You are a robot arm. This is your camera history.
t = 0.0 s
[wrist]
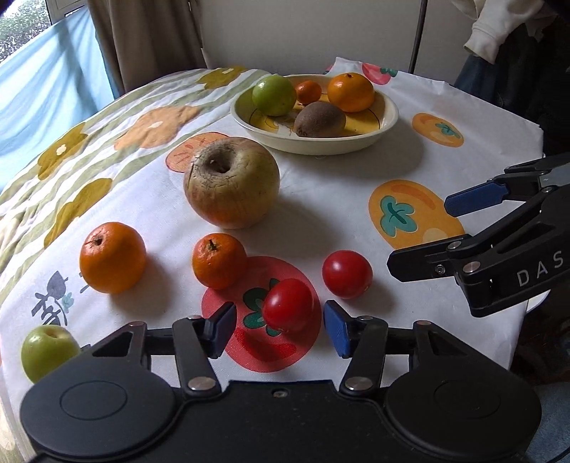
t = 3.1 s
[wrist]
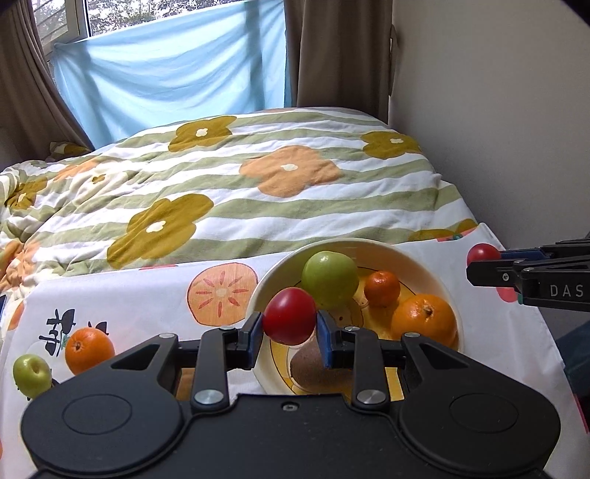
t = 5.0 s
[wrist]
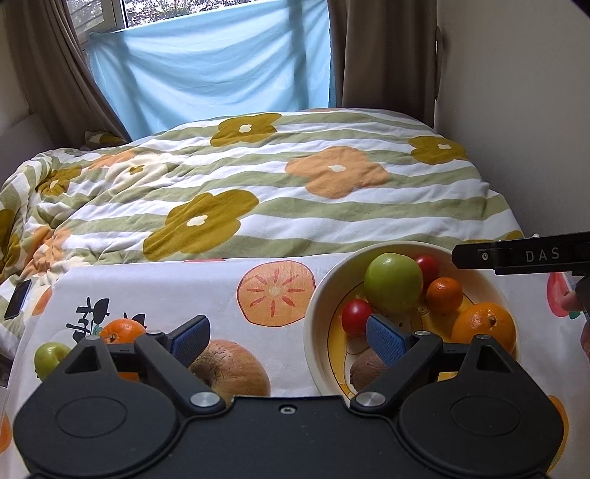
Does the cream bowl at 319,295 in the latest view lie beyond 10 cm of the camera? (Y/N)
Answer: Y
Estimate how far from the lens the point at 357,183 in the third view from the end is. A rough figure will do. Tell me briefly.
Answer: 24 cm.
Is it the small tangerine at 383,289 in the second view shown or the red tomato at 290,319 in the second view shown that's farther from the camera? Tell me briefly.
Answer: The small tangerine is deeper.
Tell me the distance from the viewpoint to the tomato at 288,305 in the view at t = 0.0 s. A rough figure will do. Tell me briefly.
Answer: It's roughly 15 cm from the lens.
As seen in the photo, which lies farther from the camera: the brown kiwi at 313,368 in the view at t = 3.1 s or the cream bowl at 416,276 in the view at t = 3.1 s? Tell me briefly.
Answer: I'd go with the cream bowl.
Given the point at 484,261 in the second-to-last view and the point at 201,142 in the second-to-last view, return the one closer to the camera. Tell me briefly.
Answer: Should be the point at 484,261 in the second-to-last view.
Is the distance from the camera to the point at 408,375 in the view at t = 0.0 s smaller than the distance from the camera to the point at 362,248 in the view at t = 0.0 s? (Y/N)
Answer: Y
